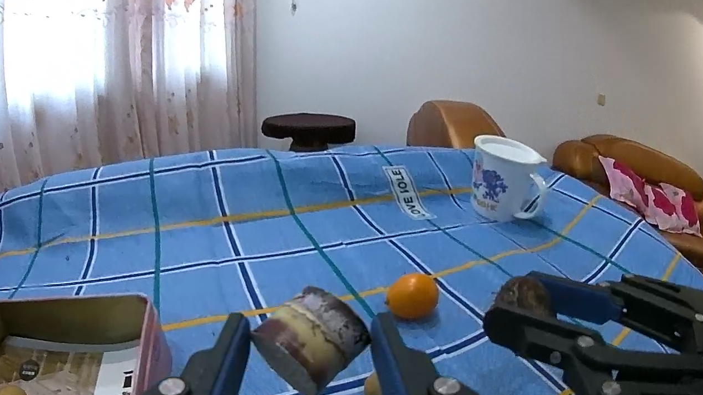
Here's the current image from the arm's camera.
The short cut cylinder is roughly 1.4 inches across.
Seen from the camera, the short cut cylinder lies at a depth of 4.2 inches.
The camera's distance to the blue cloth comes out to 12.3 inches.
